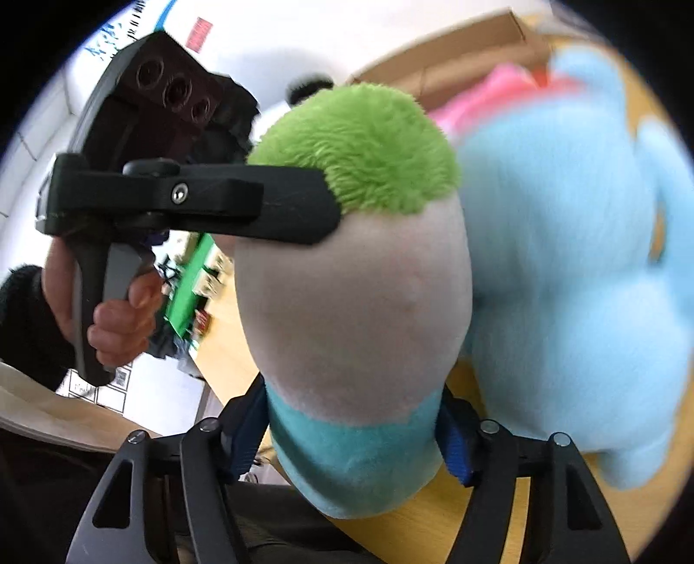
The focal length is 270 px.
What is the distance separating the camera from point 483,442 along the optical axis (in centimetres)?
7.9

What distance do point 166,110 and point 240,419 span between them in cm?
15.7

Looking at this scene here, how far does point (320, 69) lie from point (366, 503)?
1.365m

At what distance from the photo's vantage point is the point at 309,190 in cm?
7.0

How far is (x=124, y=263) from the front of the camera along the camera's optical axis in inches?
4.77

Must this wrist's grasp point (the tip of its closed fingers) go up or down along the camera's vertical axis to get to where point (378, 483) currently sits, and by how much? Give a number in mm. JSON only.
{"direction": "down", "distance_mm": 50}

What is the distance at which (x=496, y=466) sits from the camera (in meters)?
0.064

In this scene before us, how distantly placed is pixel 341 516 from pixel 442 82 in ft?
2.196

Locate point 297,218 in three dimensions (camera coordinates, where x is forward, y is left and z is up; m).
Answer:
(0.071, 0.014, 0.022)

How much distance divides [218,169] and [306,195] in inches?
1.33

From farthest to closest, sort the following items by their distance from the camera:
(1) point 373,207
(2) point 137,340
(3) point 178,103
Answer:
(2) point 137,340, (3) point 178,103, (1) point 373,207

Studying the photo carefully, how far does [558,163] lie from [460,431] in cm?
12.5

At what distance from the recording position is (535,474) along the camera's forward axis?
6.5 cm

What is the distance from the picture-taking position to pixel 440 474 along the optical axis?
0.179m

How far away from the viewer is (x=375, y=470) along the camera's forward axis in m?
0.101

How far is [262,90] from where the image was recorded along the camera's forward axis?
105.1cm

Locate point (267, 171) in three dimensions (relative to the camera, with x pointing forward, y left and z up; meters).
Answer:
(0.071, 0.024, 0.038)

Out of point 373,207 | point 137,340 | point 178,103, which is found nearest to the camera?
point 373,207

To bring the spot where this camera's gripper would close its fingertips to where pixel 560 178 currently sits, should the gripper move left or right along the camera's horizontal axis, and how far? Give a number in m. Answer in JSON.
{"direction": "right", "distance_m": 0.095}

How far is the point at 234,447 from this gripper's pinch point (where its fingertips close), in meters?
0.067

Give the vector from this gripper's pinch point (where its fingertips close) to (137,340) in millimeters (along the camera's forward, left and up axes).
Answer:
(18, 152, 7)

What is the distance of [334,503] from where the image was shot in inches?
4.23

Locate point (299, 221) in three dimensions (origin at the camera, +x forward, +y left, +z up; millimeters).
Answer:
(71, 13, 21)

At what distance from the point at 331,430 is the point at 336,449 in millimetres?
11

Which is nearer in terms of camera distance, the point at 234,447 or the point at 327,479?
the point at 234,447

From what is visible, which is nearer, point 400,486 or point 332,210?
point 332,210

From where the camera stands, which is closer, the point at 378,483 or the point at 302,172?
the point at 302,172
